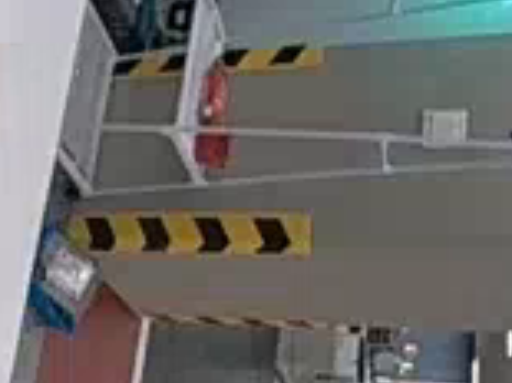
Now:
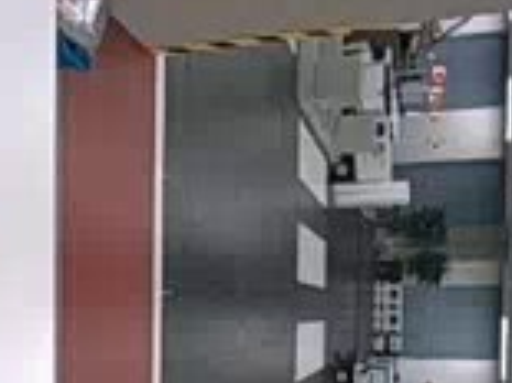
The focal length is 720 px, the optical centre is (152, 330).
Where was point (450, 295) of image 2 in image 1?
out of view
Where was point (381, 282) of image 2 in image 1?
out of view
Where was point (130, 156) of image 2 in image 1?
out of view
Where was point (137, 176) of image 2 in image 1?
out of view
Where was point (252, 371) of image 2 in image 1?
out of view
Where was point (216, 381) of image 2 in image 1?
out of view
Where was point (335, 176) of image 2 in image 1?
out of view
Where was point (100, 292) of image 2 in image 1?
out of view
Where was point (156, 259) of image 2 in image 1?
out of view
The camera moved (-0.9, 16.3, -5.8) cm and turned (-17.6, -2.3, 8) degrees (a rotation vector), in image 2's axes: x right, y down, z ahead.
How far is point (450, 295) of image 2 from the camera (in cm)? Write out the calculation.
In image 1: out of view, so can't triangulate
Estimated depth ≈ 1364.8 cm
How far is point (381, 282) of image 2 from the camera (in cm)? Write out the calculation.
In image 1: out of view, so can't triangulate
Estimated depth ≈ 1401.1 cm
